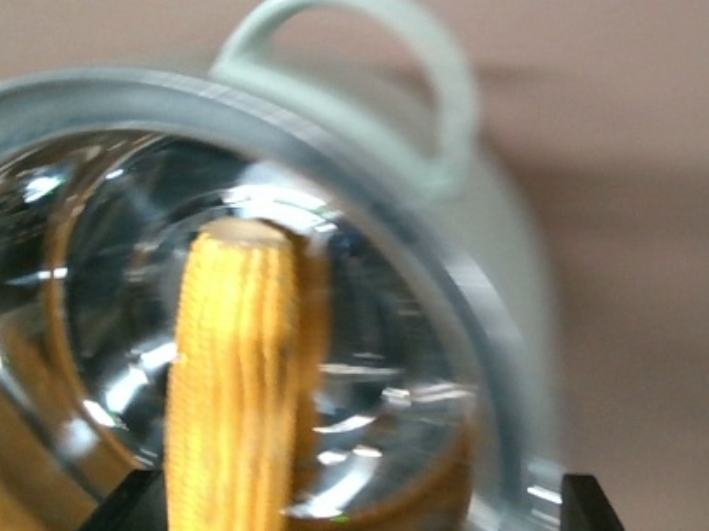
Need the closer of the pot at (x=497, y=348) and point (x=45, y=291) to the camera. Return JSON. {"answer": "pot at (x=497, y=348)"}
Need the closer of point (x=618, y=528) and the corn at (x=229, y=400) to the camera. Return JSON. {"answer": "point (x=618, y=528)"}
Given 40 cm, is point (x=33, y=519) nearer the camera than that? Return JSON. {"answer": true}
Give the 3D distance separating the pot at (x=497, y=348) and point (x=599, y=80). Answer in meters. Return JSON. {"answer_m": 0.149}
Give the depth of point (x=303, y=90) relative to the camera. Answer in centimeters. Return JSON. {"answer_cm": 19.2}
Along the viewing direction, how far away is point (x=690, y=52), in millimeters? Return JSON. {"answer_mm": 255}
